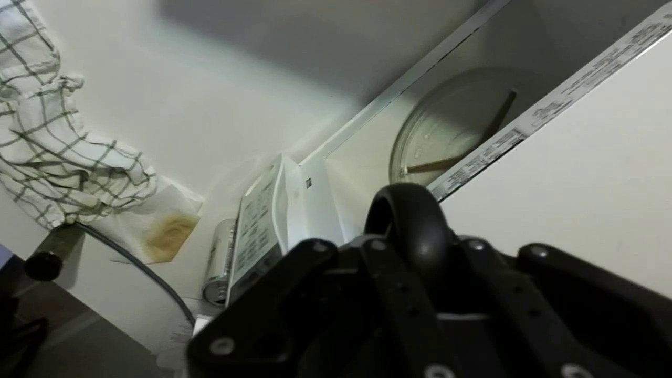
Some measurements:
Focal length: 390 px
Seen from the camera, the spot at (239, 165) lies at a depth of 60.1 centimetres.
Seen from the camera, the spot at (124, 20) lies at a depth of 48.9 centimetres.
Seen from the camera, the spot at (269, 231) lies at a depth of 42.6 centimetres.
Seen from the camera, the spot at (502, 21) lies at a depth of 52.3 centimetres.
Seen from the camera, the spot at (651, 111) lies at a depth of 30.9 centimetres.
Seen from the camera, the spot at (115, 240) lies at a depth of 61.6 centimetres.
